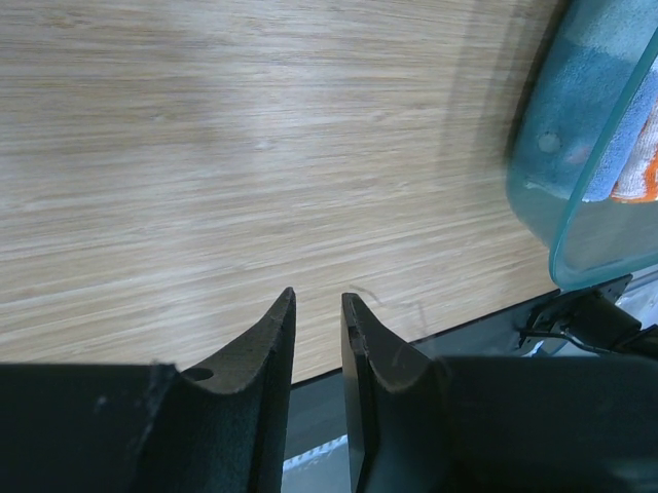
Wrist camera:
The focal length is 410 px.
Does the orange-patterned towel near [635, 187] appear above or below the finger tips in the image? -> Above.
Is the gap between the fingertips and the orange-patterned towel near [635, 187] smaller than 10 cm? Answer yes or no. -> No.
